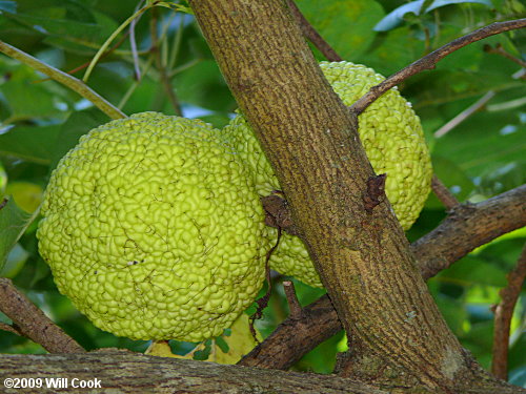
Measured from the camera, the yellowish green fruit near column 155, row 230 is 47.3 centimetres away.
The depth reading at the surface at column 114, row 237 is 47.3 centimetres.
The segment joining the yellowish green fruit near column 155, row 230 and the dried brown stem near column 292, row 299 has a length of 7.8 centimetres.
